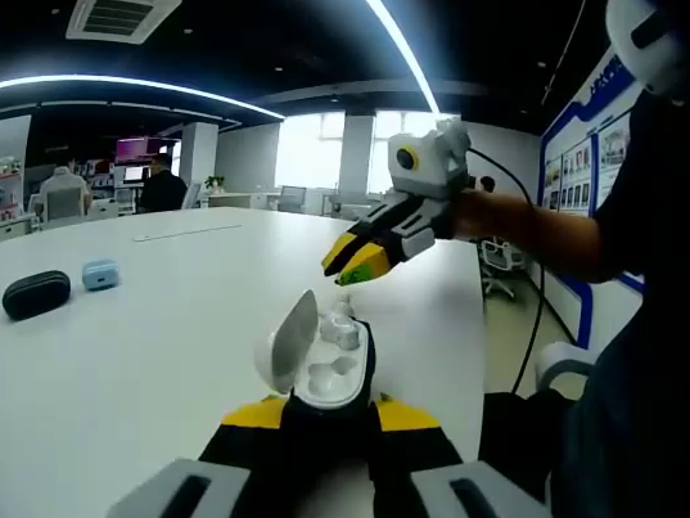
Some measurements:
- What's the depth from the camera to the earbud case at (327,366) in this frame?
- Roughly 94 millimetres
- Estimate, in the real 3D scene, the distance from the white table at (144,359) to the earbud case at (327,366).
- Roughly 126 millimetres
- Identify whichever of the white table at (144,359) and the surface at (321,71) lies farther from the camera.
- The surface at (321,71)
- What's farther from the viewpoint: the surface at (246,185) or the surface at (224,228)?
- The surface at (246,185)
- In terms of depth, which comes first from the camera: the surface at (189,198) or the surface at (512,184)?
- The surface at (189,198)
